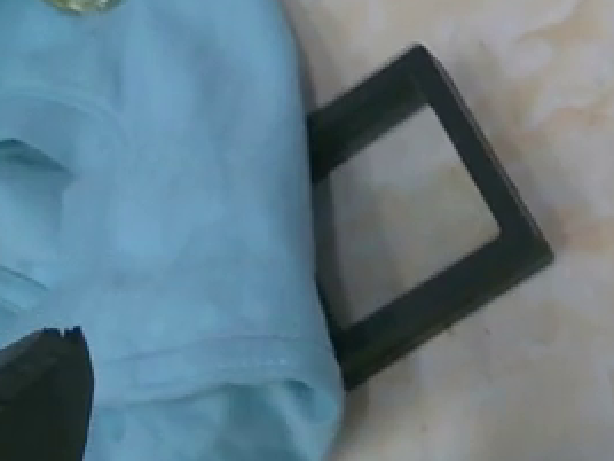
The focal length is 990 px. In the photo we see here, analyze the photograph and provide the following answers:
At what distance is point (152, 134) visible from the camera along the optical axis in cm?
30.3

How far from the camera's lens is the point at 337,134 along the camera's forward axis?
28.4 cm

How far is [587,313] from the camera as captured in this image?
244 millimetres

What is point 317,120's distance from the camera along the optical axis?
0.281m

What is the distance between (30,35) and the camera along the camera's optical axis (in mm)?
361

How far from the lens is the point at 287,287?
24.0 cm

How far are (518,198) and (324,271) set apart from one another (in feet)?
0.214

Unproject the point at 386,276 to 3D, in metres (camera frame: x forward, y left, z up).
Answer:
(0.274, -0.022, -0.013)

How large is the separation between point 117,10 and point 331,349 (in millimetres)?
173

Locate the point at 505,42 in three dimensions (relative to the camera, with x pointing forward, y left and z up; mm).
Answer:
(279, -57, 54)

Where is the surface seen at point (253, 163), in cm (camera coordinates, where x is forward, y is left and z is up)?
(26.3, 1.4, 1.8)

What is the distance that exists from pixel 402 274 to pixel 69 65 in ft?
0.487

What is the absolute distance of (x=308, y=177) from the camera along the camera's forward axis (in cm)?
26.5

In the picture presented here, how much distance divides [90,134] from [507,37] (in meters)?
0.137

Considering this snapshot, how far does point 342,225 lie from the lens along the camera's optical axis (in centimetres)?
28.7

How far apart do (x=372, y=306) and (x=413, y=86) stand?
0.062 meters

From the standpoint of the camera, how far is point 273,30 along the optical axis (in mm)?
300
